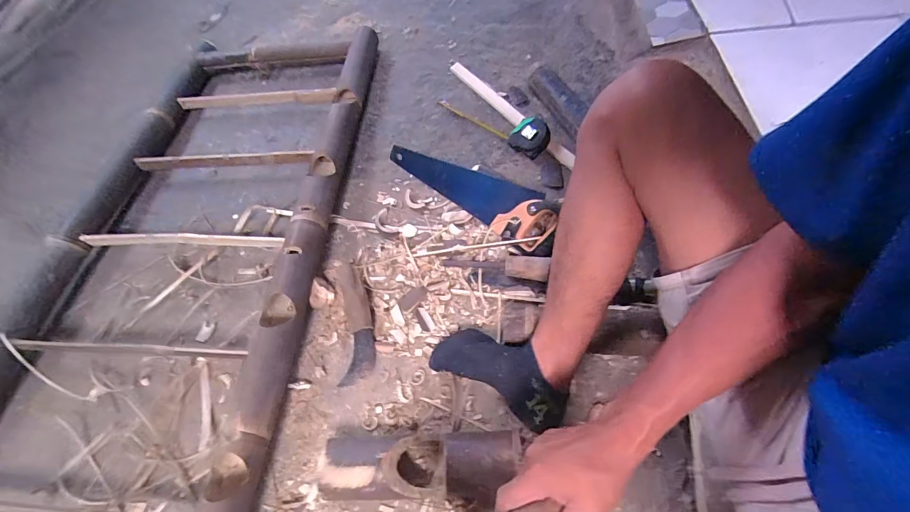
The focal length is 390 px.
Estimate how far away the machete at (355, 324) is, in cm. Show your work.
Endpoints: (349, 262), (351, 385)
Actual size ≈ 21.7 cm
Apparent size = √((351 - 349)² + (385 - 262)²) = 123 px
Depth = focal length × actual size / apparent size = 390 × 21.7 / 123 = 68.8 cm
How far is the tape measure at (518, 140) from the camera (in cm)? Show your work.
Endpoints: (442, 100), (542, 153)
Actual size ≈ 26.4 cm
Apparent size = √((542 - 442)² + (153 - 100)²) = 113 px
Depth = focal length × actual size / apparent size = 390 × 26.4 / 113 = 91.1 cm
